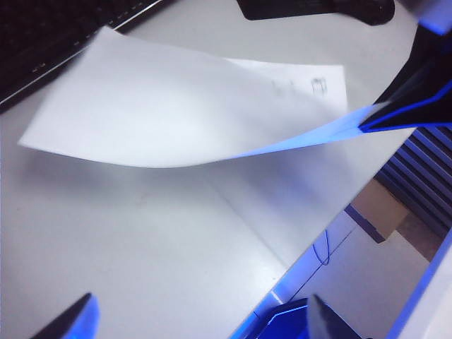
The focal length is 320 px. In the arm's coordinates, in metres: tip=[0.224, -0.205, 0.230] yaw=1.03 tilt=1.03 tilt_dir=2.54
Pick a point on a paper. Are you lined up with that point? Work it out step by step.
Paper: at (142, 104)
Spot straight below the gripper: (191, 336)
Error right in the image: about -0.075 m
Error up in the image: about 0.232 m
Image right, in the arm's axes = (cos(yaw), sin(yaw)) = (cos(1.03), sin(1.03)) = (0.515, 0.857)
Image up, in the arm's axes = (-sin(yaw), cos(yaw)) = (-0.857, 0.515)
Move = error right * image right + error up * image up = -0.075 * (0.515, 0.857) + 0.232 * (-0.857, 0.515) = (-0.237, 0.055) m
Goal = tip + move = (0.224, -0.205) + (-0.237, 0.055) = (-0.013, -0.150) m
Distance to move = sqrt((-0.237)^2 + 0.055^2) = 0.243 m
Lined up (within 0.02 m)? 0.243 >= 0.02, so no
